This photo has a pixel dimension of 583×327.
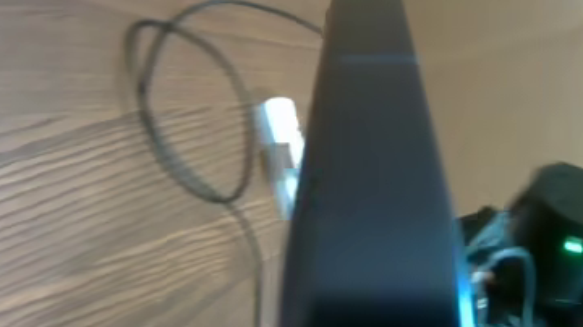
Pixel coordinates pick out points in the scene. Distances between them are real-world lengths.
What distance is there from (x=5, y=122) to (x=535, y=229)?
369 millimetres

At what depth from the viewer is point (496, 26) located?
0.926 metres

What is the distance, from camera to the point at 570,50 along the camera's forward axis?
34.28 inches

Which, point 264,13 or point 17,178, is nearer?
point 17,178

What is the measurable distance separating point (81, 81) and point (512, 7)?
0.744m

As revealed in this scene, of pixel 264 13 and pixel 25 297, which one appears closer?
pixel 25 297

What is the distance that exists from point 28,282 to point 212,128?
0.268 meters

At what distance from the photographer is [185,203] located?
0.553m

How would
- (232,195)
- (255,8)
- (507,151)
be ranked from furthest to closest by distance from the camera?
(507,151)
(255,8)
(232,195)

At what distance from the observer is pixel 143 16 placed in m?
0.557

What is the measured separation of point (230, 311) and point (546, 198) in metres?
0.407

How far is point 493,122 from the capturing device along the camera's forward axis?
37.12 inches

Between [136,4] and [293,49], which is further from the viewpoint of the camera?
[293,49]

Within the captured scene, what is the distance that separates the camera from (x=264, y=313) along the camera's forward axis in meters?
0.630

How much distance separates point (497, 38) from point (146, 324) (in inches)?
30.19

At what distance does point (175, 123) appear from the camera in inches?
22.28

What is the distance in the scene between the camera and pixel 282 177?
69.2cm

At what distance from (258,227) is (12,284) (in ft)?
0.992

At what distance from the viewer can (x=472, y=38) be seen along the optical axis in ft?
3.108

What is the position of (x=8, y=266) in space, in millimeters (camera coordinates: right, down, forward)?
(-193, 72, 392)

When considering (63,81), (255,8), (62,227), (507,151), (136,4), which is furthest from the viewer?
(507,151)

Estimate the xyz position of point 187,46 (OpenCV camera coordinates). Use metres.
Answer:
(-0.110, -0.126, 0.607)

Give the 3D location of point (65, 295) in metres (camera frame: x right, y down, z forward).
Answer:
(-0.168, 0.101, 0.421)
